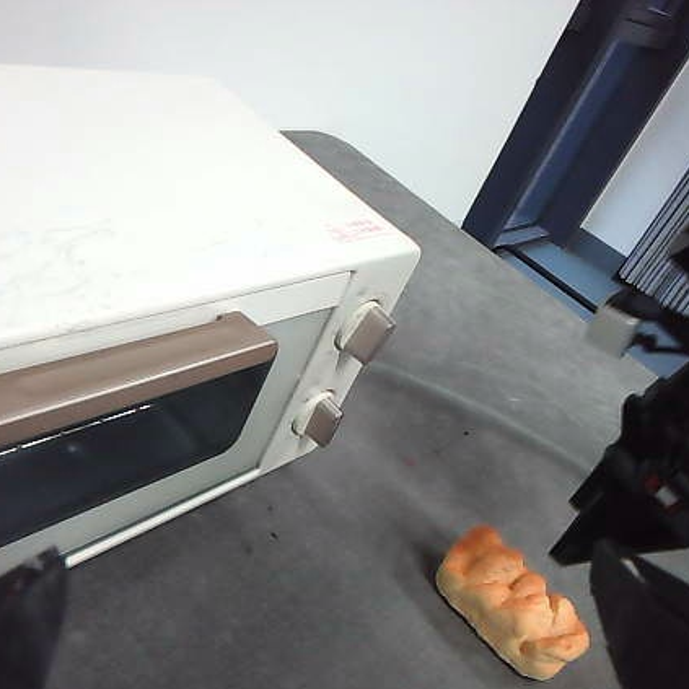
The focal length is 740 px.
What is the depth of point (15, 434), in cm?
24.2
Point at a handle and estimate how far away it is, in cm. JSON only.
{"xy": [10, 408], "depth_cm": 24.3}
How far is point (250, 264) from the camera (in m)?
0.343
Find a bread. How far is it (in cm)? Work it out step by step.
Pixel: (535, 631)
Edges: (480, 637), (541, 576)
Apparent span = √((541 - 480)² + (637 - 576)²) = 86 px
Actual span ≈ 5.7 cm
Distance from the camera = focal length · actual span / apparent span = 740 · 5.7 / 86 = 49.0 cm
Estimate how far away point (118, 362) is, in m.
0.279
